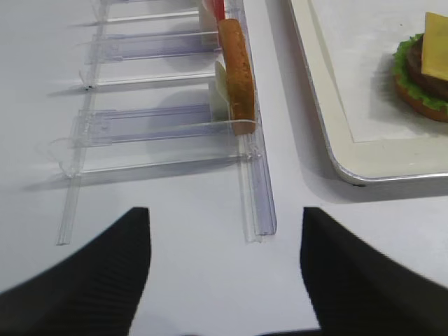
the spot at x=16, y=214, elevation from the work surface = 0.0 centimetres
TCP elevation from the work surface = 16.0 centimetres
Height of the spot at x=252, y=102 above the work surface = 6.9 centimetres
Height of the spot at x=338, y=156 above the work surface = 1.7 centimetres
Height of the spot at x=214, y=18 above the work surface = 4.6 centimetres
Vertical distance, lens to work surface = 27.7 centimetres
